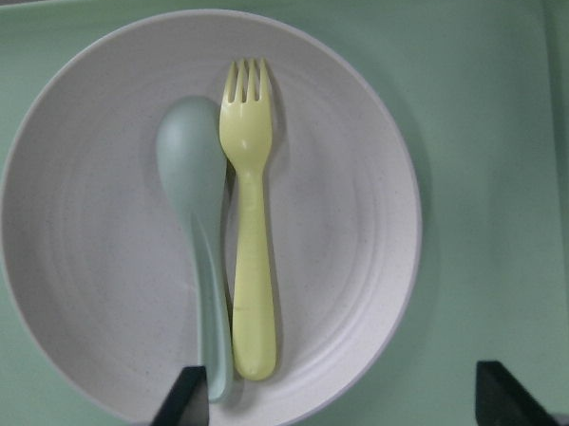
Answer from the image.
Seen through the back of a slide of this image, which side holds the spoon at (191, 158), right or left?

Right

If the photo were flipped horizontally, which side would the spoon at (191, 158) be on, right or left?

Right

